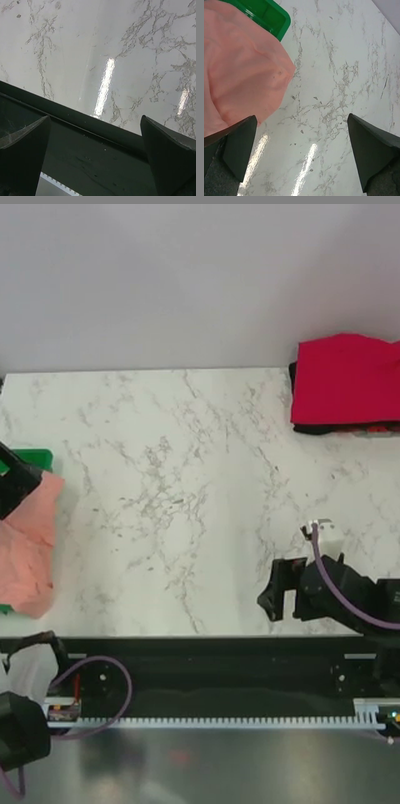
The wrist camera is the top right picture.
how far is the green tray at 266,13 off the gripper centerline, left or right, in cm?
I'd say 7.1 cm to the left.

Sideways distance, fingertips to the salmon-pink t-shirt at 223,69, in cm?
10.7 cm to the left, more or less.

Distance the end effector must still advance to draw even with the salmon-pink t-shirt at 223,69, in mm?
89 mm.

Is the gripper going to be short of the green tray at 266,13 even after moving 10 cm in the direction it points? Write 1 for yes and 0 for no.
1

